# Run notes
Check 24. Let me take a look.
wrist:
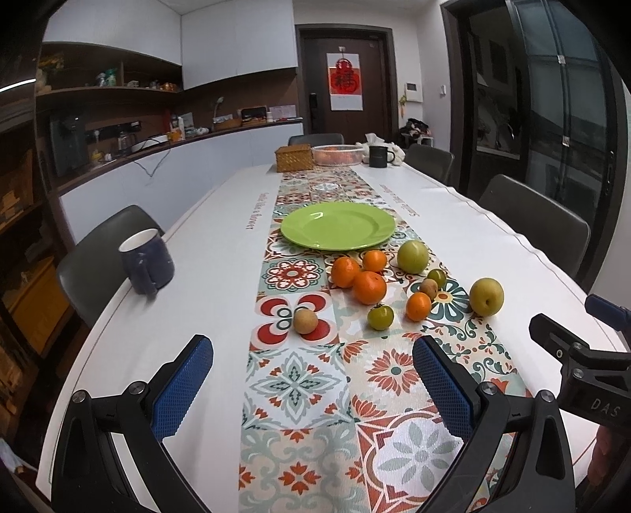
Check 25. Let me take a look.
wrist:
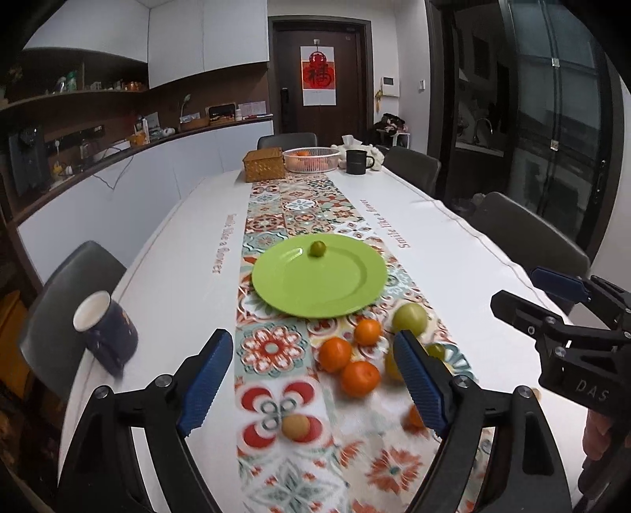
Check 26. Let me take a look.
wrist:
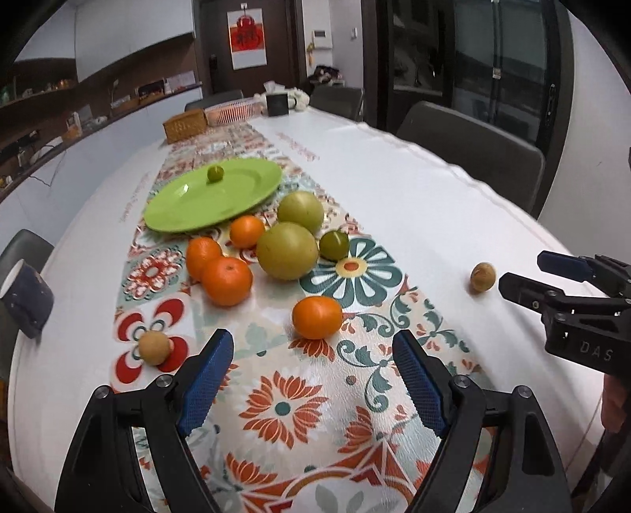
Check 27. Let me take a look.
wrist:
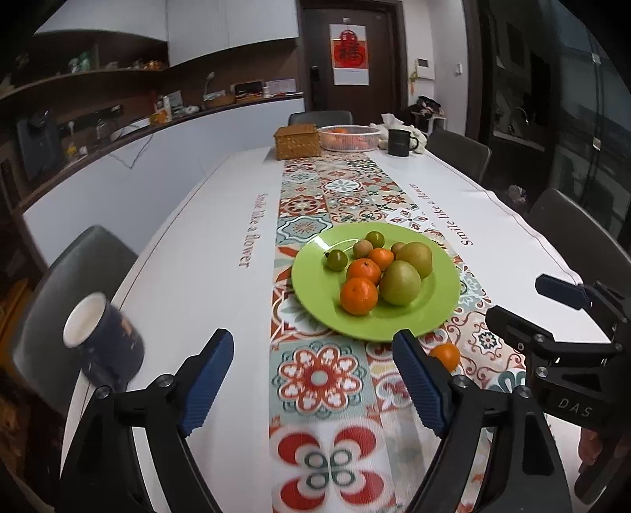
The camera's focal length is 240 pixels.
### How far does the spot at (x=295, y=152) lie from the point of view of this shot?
77.5 cm

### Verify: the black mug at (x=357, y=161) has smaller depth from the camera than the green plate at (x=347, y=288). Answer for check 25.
no

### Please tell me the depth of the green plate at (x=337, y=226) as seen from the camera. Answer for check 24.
47.4 cm

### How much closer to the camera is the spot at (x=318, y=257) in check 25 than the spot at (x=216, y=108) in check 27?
103.7 cm

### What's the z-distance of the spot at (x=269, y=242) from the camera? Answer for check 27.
39.6 cm

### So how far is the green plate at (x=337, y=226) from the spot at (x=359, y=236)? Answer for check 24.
5.8 cm

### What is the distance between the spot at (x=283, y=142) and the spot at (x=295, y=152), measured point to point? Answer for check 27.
5.8 cm

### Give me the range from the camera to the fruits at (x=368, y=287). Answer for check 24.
27.4 cm

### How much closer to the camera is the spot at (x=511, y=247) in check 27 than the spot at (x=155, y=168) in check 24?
75.3 cm

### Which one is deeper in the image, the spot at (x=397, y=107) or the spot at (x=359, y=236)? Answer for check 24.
the spot at (x=397, y=107)

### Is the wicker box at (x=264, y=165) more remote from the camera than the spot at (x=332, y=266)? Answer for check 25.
yes

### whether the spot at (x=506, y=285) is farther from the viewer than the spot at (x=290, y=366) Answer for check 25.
yes

